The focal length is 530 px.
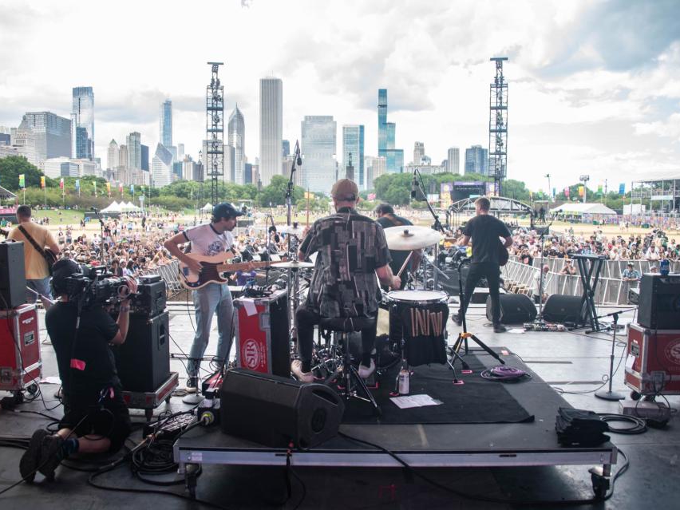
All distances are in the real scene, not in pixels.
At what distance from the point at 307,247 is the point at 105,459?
217 centimetres

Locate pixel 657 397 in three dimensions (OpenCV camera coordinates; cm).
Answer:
(314, 142, 522)

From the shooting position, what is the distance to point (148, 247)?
72.3 feet

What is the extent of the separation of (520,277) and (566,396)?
13.0 meters

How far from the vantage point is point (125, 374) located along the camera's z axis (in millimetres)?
4597

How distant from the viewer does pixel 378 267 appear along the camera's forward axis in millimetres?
4072

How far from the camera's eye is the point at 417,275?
296 inches

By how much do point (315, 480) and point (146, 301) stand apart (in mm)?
2139

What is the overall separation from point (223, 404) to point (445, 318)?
2.09 m

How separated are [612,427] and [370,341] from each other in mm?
2156

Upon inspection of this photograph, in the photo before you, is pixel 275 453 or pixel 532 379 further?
pixel 532 379

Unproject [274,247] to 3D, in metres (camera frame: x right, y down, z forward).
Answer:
(-1.48, -0.16, 11.93)

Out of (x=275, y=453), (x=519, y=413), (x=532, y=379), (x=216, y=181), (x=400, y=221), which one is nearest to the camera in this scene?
(x=275, y=453)

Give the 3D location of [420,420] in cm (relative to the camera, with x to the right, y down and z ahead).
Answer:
(59, 121, 384)

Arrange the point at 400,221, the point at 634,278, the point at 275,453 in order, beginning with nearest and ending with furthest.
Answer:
the point at 275,453 → the point at 400,221 → the point at 634,278

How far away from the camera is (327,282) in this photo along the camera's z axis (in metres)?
4.04

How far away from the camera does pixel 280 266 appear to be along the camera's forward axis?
4.85 meters

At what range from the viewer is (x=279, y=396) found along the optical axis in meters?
3.35

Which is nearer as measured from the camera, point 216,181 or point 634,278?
point 634,278

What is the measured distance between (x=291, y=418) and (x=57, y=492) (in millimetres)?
1635

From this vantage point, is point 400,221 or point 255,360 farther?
point 400,221

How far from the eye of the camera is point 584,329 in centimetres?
806

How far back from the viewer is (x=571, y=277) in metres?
13.9
